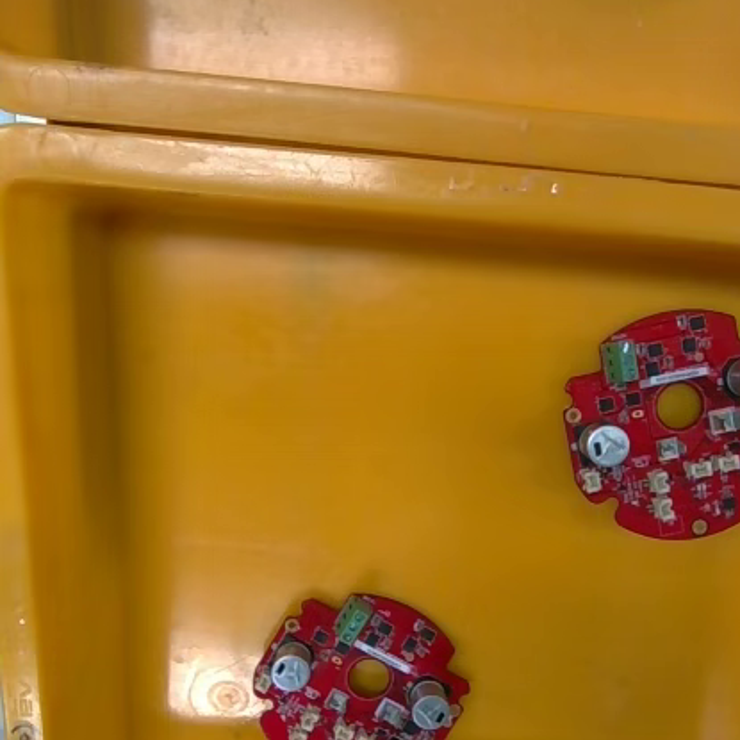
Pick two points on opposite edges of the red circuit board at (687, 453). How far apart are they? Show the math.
Actual size: about 9.0 cm
Opposite edges: (663, 314), (702, 536)
Apparent size = sqrt((702 - 663)^2 + (536 - 314)^2) = 225 px
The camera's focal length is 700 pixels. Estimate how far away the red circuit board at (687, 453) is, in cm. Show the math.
Distance from the camera = focal length * actual size / apparent size = 700 * 9.0 / 225 = 28.0 cm
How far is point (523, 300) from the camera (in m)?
0.271
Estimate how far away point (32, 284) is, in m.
0.223
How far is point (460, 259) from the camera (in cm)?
26.6
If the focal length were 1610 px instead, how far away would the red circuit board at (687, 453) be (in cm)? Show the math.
Distance from the camera = focal length * actual size / apparent size = 1610 * 9.0 / 225 = 64.4 cm
